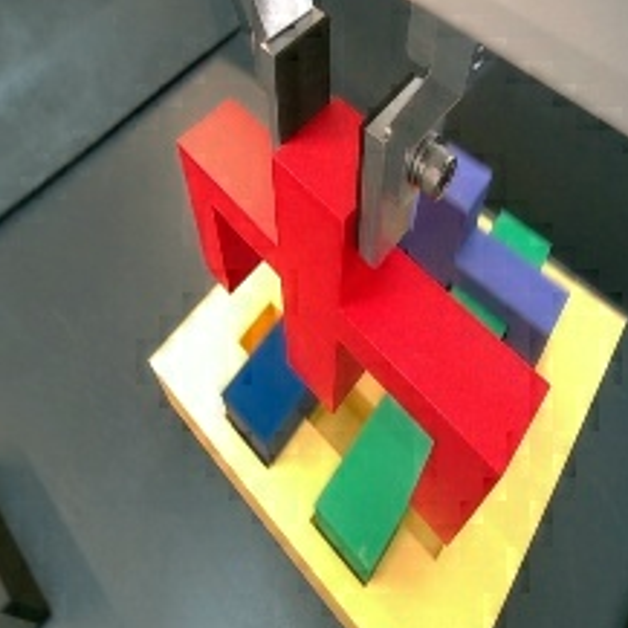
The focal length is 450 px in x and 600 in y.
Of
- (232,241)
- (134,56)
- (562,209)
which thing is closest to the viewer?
(232,241)

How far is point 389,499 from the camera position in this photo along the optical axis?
0.234m

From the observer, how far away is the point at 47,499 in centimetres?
31.8

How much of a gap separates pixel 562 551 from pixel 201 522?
0.786ft

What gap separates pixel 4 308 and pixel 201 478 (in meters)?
0.216

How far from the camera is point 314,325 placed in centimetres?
18.2

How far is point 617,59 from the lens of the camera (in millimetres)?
59

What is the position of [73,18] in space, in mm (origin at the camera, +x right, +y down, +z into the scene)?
(-245, -226, 447)

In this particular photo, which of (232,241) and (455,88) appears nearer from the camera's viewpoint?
(455,88)

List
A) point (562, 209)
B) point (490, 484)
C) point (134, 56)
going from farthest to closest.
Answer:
point (134, 56) → point (562, 209) → point (490, 484)

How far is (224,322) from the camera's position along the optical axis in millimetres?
310

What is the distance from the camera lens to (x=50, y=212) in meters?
0.428

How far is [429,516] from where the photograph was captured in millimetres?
192

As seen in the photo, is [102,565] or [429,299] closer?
[429,299]

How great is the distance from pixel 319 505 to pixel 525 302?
0.145 meters

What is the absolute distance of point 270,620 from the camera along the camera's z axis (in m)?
0.285

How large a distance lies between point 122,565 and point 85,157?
312 mm

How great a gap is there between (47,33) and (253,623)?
44.7 centimetres

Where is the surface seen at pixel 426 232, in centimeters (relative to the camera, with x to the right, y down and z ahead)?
(7.1, -3.8, 28.1)

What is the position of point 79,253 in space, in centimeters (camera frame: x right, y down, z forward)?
(-21.3, -4.2, 40.6)

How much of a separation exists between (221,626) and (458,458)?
20.5cm

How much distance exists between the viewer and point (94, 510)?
0.314 metres
